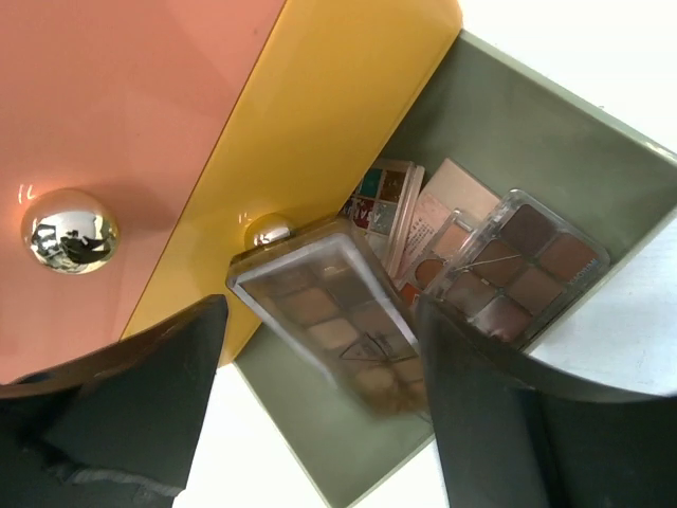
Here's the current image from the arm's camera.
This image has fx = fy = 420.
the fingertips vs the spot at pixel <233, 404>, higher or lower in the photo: higher
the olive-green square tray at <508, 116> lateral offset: 8 cm to the right
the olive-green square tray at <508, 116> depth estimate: 18 cm
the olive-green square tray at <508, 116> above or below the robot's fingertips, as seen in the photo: above
